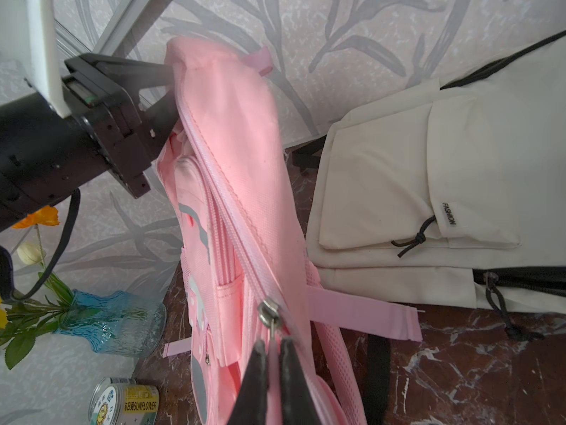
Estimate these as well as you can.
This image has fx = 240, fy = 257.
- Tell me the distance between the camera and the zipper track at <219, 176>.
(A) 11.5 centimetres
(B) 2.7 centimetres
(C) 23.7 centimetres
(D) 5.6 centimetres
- (A)
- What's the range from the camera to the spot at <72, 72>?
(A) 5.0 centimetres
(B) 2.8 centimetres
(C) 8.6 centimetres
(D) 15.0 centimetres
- (D)
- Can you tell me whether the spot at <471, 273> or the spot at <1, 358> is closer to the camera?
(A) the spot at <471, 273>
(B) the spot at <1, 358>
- (A)
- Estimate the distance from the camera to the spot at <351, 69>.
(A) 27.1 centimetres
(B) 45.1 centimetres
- (B)
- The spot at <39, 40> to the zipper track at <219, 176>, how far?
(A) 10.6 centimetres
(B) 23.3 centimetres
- (A)
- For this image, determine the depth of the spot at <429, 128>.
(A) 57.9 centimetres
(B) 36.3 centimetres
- (B)
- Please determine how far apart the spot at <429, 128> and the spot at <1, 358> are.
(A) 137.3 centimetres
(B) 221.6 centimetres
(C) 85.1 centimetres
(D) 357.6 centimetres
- (C)
